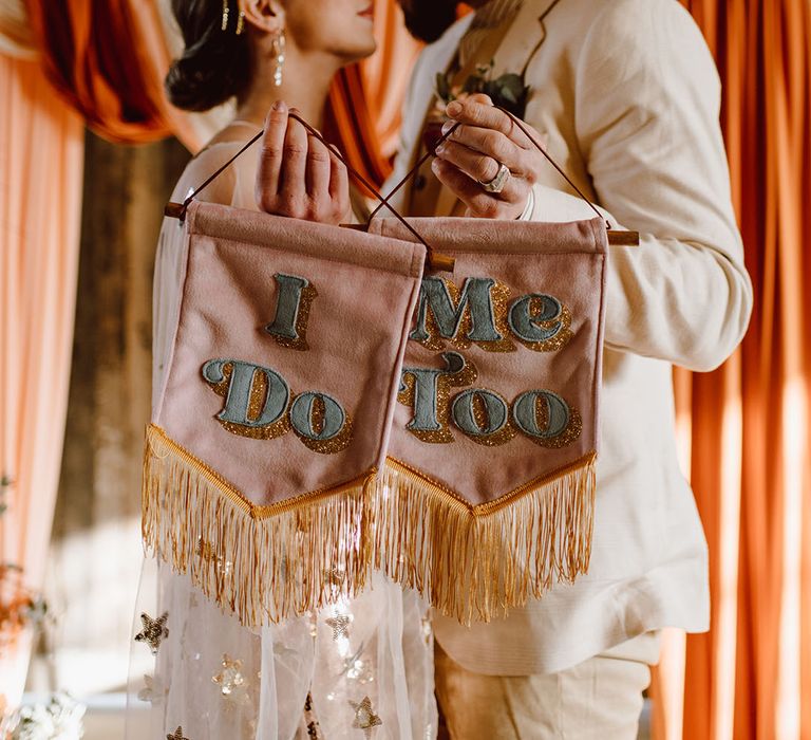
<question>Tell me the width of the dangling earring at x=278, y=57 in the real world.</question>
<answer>1.0 centimeters.</answer>
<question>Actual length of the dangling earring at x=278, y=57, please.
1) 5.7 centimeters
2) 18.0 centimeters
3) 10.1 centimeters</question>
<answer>1</answer>
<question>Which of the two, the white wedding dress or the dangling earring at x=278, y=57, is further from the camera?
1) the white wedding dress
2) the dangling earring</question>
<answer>2</answer>
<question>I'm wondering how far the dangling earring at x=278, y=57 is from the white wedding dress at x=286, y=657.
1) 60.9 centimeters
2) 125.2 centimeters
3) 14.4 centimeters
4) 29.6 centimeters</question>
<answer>1</answer>
